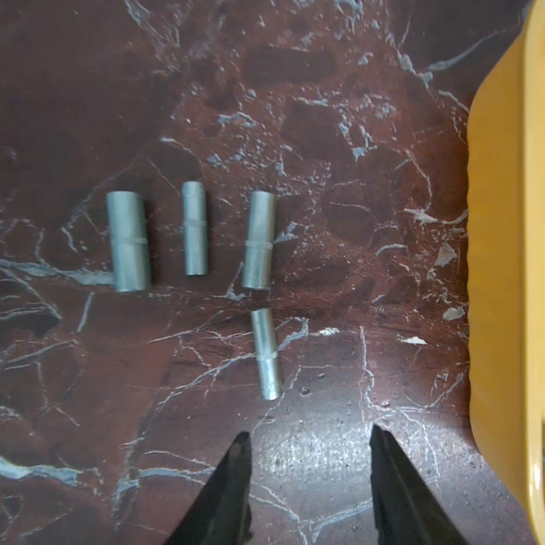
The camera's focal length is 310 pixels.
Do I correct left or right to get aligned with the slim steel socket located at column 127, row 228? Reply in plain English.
To reach the slim steel socket located at column 127, row 228, the hand has to go left.
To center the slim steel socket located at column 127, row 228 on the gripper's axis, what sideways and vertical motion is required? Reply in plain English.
In the gripper's frame, pointing the fingers straight at the slim steel socket located at column 127, row 228 calls for a shift of 3.7 in left and 1.4 in up.
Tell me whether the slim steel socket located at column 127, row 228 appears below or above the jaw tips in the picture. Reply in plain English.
In the picture, the slim steel socket located at column 127, row 228 is above the jaw tips.
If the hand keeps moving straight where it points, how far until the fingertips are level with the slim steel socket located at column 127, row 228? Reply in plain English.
The axial distance from the jaws to the slim steel socket located at column 127, row 228 is 3.3 in.
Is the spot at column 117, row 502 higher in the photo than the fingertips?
No.
